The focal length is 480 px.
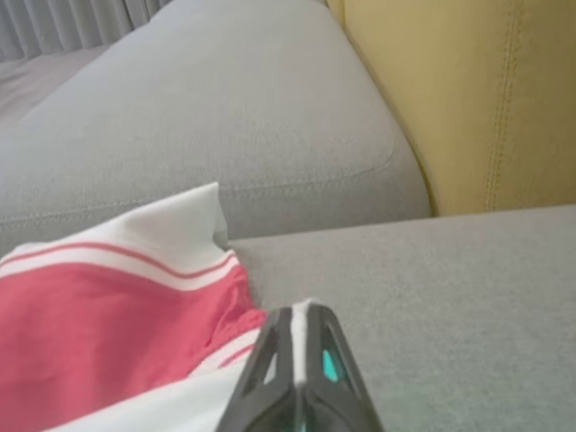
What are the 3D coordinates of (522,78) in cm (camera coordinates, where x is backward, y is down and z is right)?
(-36.0, -9.9, 17.1)

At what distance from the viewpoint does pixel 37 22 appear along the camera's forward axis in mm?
3411

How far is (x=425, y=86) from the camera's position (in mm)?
502

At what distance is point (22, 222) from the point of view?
47.1 cm

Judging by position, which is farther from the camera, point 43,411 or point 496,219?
point 496,219

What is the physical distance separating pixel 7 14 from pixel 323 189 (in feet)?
12.31

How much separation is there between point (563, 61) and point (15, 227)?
1.603 feet

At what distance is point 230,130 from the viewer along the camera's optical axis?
1.693ft

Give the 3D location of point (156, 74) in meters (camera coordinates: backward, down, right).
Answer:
(-0.727, -0.201, -0.190)

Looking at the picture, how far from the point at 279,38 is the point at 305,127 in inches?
17.18

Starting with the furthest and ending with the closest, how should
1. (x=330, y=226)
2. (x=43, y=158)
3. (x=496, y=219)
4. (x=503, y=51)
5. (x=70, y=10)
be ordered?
1. (x=70, y=10)
2. (x=43, y=158)
3. (x=330, y=226)
4. (x=503, y=51)
5. (x=496, y=219)

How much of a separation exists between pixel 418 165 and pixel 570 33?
20.5 centimetres

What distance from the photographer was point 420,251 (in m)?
0.26

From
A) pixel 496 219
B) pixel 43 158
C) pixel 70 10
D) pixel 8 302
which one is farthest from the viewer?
pixel 70 10

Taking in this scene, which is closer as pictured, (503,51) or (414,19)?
(503,51)

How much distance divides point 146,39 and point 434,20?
0.79m

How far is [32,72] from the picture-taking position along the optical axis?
300.6 centimetres

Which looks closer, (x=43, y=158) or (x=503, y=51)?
(x=503, y=51)

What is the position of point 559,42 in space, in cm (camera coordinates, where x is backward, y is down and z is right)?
(-33.8, -11.8, 18.5)

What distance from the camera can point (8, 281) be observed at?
21.4cm

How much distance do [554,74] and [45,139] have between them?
1.709 feet

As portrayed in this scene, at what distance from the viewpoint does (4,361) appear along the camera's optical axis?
18.1 centimetres

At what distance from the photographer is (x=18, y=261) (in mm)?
223
